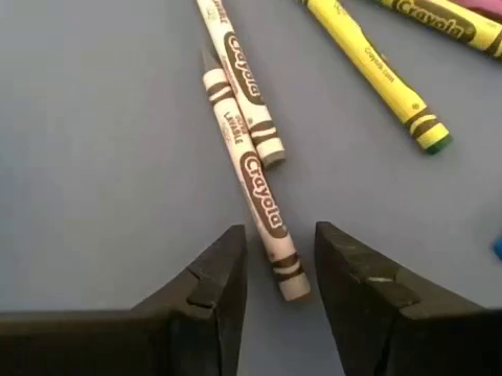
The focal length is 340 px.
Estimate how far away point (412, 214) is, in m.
0.107
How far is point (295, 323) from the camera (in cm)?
10.3
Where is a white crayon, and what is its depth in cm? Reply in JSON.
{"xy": [286, 264], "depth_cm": 10.0}
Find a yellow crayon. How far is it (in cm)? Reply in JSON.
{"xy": [428, 131], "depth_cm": 10.4}
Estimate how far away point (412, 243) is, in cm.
10.5
